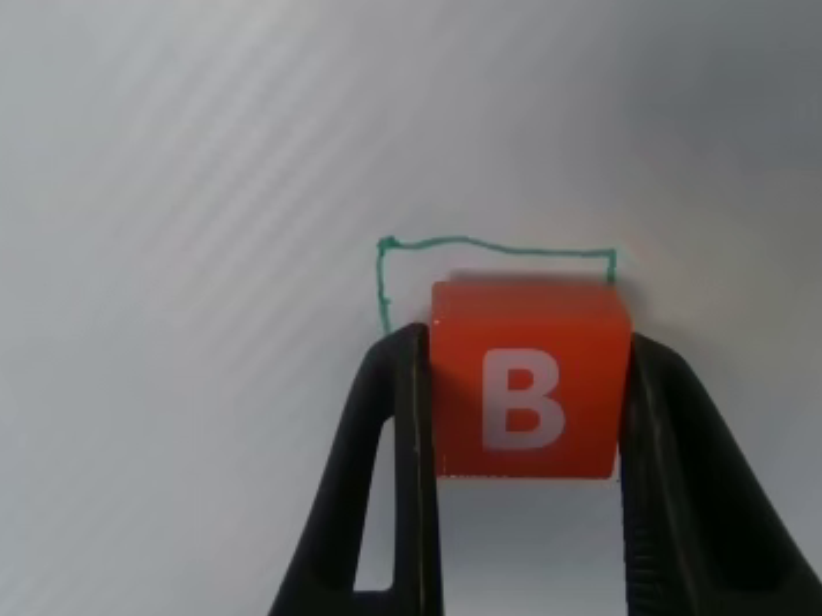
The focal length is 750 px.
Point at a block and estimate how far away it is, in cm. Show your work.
Position in the image: (527, 337)
Opposite edges: (531, 282), (531, 476)
Span in pixels = 476 - 282 = 194 px
True span ~ 3.2 cm
Depth = focal length * true span / span in pixels = 750 * 3.2 / 194 = 12.4 cm
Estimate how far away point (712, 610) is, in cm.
7.7
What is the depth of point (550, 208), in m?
0.122
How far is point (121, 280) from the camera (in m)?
0.129
